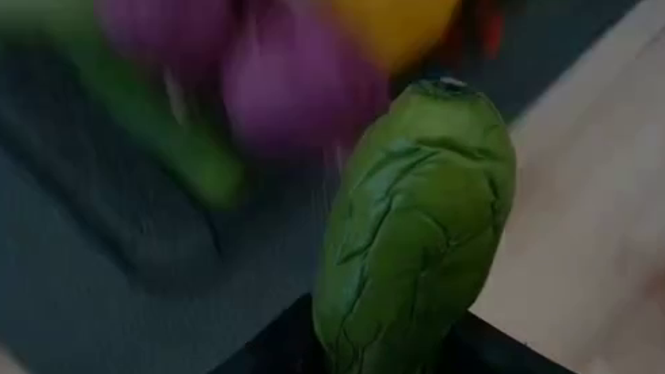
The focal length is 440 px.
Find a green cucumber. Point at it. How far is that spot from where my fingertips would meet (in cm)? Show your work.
Where the fingertips would meet: pixel (375, 319), depth ≈ 11.0 cm
Green cucumber: pixel (406, 266), depth ≈ 7.1 cm
Ahead = object depth - fingertip depth = 7.1 - 11.0 = -3.9 cm
Right of the fingertips ≈ 0.2 cm
Down from the fingertips ≈ -1.5 cm
Distance = √(ahead² + right² + down²) = √((-3.9)² + 0.2² + (-1.5)²) = 4.2 cm
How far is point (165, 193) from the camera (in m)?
0.259
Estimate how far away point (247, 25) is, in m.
0.146
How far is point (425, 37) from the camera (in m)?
0.188
